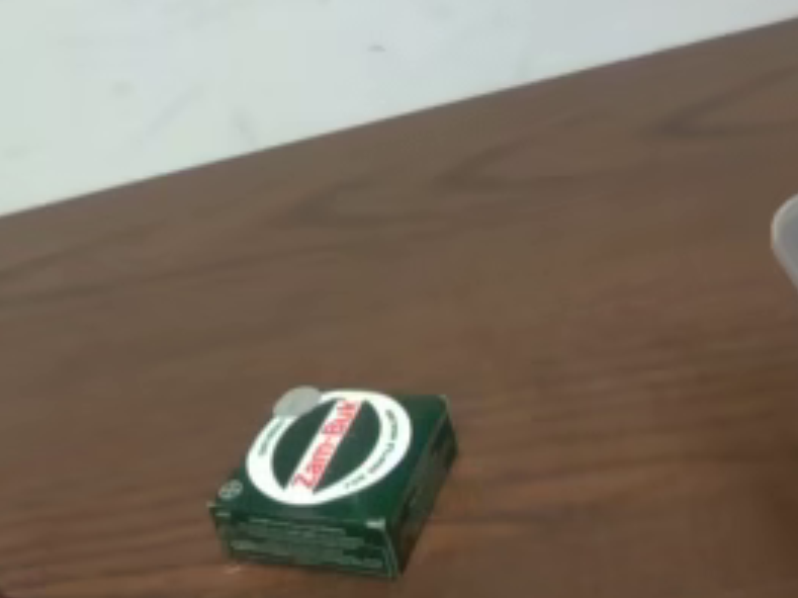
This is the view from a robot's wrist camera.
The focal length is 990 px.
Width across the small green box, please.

65 millimetres

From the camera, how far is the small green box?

311 millimetres

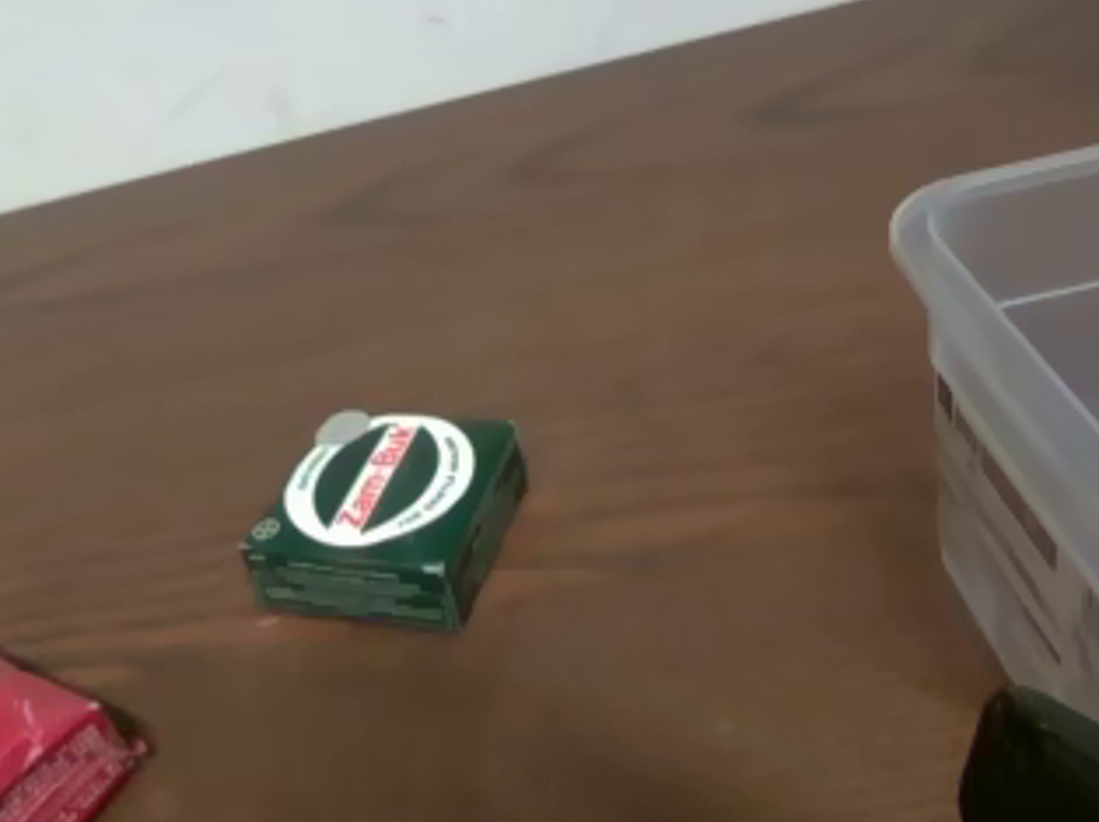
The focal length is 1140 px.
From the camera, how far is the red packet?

270 millimetres

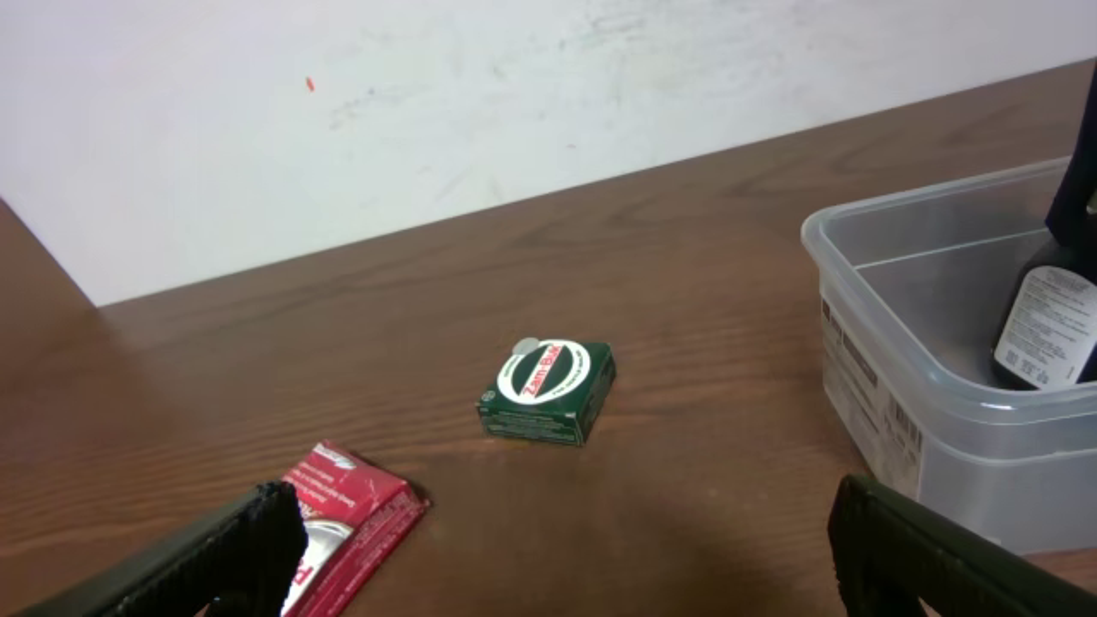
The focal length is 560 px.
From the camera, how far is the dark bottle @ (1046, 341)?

226 millimetres

